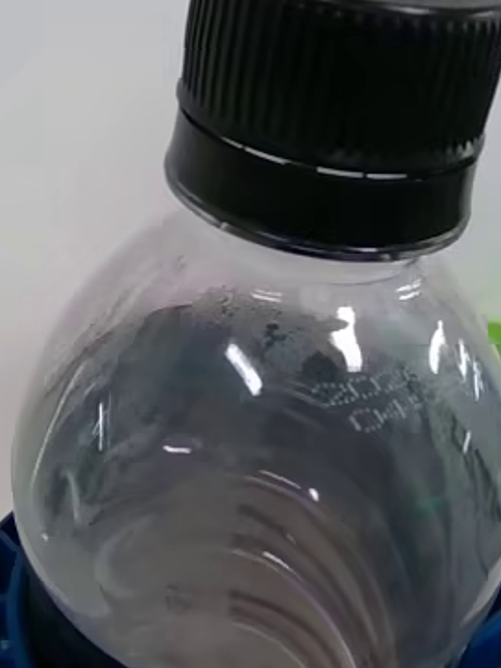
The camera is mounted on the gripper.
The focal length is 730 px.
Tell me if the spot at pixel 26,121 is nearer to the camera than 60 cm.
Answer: yes
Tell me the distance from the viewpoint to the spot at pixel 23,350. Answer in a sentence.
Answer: It's about 47.4 cm away.
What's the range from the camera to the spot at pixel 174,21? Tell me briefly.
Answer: Approximately 43.0 cm.
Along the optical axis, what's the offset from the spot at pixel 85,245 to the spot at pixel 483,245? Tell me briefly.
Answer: by 19.2 cm
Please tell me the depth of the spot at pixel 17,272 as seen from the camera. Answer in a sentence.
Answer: The spot at pixel 17,272 sits about 45.0 cm away.
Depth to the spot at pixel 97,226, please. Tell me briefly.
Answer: 46.3 cm or so.
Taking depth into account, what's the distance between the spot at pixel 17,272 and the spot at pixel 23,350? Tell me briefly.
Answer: Close to 5.4 cm.
